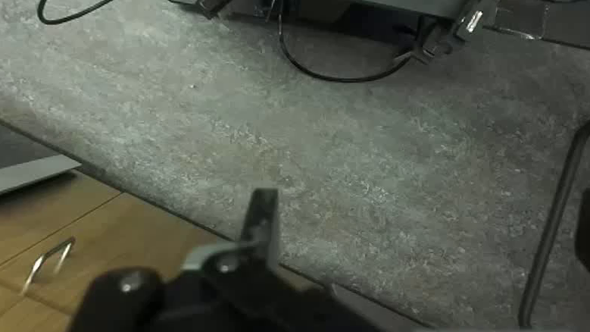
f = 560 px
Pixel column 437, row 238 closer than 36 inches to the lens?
no
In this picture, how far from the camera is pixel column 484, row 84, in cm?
125.6 centimeters
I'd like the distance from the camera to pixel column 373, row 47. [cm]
123.1 centimeters
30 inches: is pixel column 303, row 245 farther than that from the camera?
yes
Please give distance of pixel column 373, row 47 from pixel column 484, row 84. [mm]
273 millimeters
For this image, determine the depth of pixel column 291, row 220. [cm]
126.8 centimeters
